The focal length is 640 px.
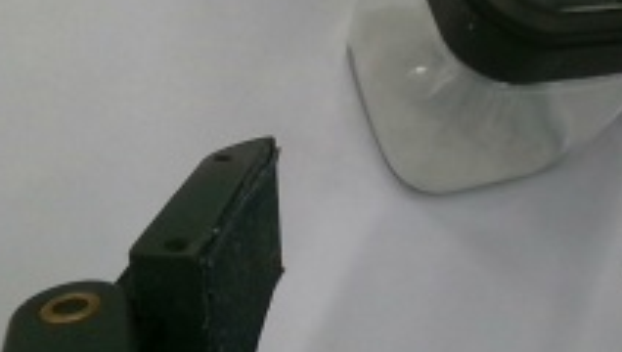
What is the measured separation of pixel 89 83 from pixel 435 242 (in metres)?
0.12

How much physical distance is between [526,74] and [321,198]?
8.4cm

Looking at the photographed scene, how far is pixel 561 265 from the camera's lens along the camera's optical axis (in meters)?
0.20

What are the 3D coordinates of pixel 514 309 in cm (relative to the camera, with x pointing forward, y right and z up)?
(19.2, 6.4, -4.2)

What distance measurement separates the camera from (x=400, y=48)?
18.8 centimetres

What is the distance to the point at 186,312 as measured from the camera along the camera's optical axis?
0.07 metres

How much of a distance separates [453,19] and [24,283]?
131mm

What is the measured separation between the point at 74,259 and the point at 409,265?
3.75 inches

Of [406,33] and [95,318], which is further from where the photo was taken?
[406,33]

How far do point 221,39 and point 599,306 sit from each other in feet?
0.51

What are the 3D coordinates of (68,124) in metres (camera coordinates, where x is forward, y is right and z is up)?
(0.202, -0.072, 0.015)

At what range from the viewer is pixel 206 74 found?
0.21 metres

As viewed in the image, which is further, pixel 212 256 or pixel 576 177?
pixel 576 177

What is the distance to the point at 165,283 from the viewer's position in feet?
0.24

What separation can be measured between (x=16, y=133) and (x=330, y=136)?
0.09 m

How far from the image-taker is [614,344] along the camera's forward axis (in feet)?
0.63

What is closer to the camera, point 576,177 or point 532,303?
point 532,303

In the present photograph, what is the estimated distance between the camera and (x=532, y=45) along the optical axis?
12.8 cm

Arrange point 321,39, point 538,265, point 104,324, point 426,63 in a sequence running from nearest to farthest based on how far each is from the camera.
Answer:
point 104,324
point 426,63
point 538,265
point 321,39

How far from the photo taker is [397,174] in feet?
0.68

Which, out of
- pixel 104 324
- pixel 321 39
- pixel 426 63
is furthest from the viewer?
pixel 321 39

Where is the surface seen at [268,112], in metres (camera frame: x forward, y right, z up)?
(0.212, -0.013, 0.021)

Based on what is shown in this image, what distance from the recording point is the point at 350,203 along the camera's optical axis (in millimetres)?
201
